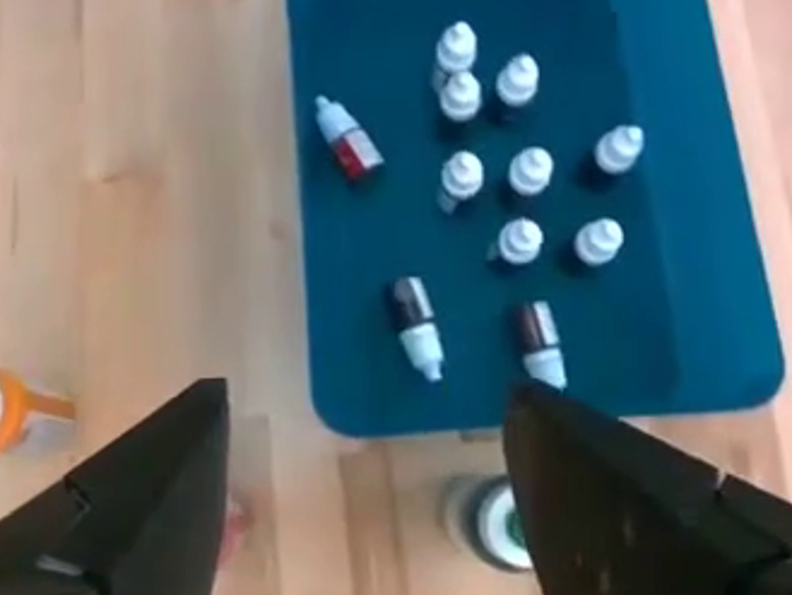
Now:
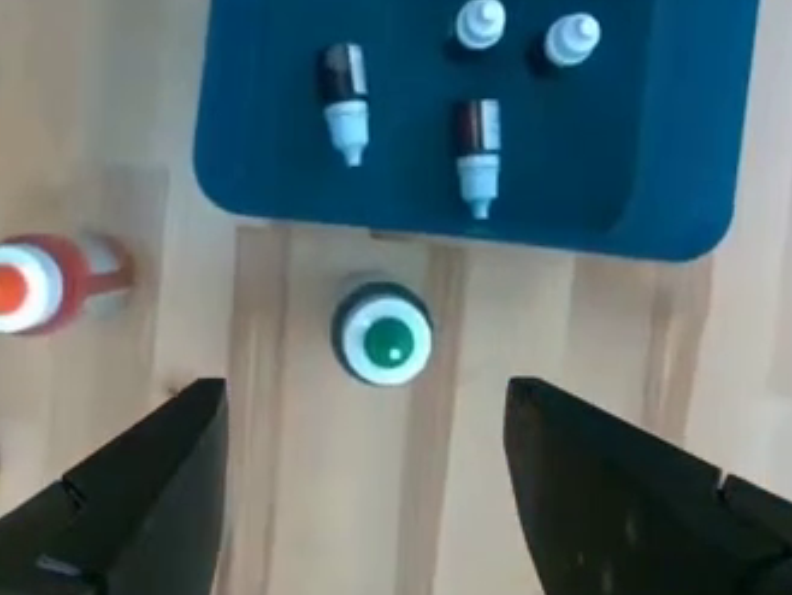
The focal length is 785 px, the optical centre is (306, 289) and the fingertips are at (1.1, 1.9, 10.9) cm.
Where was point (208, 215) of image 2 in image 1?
[311, 449]
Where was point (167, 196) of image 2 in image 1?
[270, 441]
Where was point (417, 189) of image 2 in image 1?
[494, 389]
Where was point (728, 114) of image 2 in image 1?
[750, 275]
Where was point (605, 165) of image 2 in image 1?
[652, 340]
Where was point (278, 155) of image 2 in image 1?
[368, 381]
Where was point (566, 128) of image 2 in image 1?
[610, 316]
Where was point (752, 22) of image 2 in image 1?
[745, 198]
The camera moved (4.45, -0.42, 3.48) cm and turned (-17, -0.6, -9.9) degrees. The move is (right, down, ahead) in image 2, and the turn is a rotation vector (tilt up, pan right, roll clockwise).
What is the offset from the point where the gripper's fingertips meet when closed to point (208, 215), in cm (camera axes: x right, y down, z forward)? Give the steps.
In image 1: (311, 449)
Lens distortion: small
Without the rotation = (311, 449) rotated by (17, 0.6, 9.9) degrees = (312, 214)
Shift in x = 312 - 208 = 104 px
Pixels from centre = 312 - 306 = 6 px
Depth = (focal length * move right - pixels from centre * move ahead) / shift = (785 * 4.45 - 6 * 3.48) / 104 = (3493.25 - 20.88) / 104 = 3472.37 / 104 = 33.4 cm
Right of the camera = (x - centre x) * depth / focal length = (208 - 306) * 33.4 / 785 = -4.2 cm
Down from the camera = (y - centre y) * depth / focal length = (215 - 289) * 33.4 / 785 = -3.1 cm
Offset = (right, down, depth) - fingertips = (-4.2, -3.1, 33.4) - (1.1, 1.9, 10.9) = (-5.3, -5.0, 22.5) cm
If I closed now, would that point be between the fingertips? no
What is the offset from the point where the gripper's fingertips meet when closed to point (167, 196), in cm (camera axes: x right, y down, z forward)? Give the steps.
In image 1: (270, 441)
Lens distortion: small
Without the rotation = (270, 441) rotated by (17, 0.6, 9.9) degrees = (273, 199)
Shift in x = 273 - 167 = 106 px
Pixels from centre = 273 - 306 = -33 px
Depth = (focal length * move right - pixels from centre * move ahead) / shift = (785 * 4.45 - (-33) * 3.48) / 106 = (3493.25 - (-114.84)) / 106 = 3608.09 / 106 = 34.0 cm
Right of the camera = (x - centre x) * depth / focal length = (167 - 306) * 34.0 / 785 = -6.0 cm
Down from the camera = (y - centre y) * depth / focal length = (196 - 289) * 34.0 / 785 = -4.0 cm
Offset = (right, down, depth) - fingertips = (-6.0, -4.0, 34.0) - (1.1, 1.9, 10.9) = (-7.1, -5.9, 23.1) cm
If I closed now, would that point be between the fingertips? no
